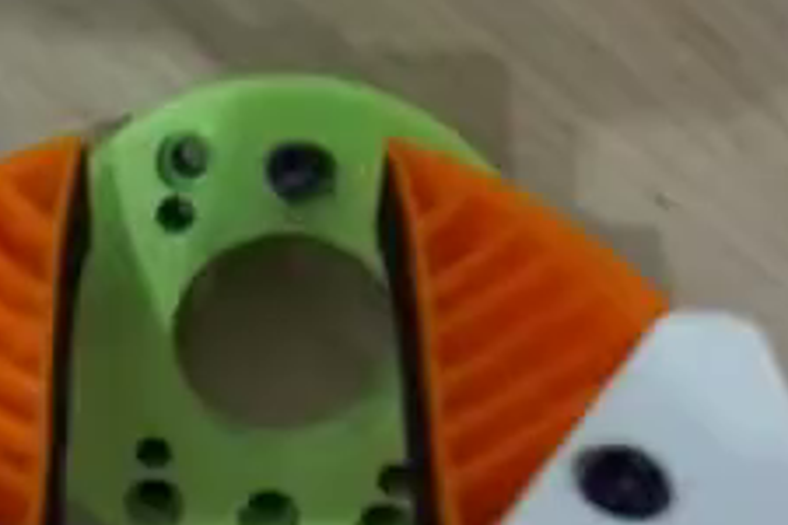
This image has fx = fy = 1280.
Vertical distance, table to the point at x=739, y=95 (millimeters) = 0
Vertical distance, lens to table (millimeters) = 222
